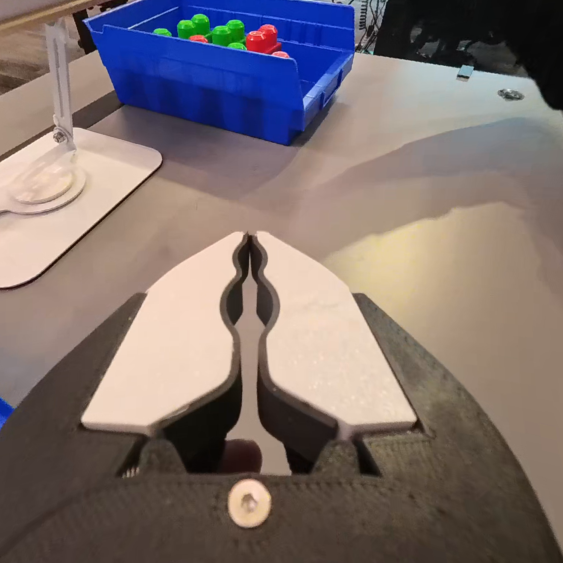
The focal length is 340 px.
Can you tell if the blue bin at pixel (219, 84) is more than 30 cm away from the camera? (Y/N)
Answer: Y
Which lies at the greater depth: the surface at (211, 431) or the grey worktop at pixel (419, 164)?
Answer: the grey worktop at pixel (419, 164)
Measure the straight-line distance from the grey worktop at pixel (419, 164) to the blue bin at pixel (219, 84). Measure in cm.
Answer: 24.9 cm
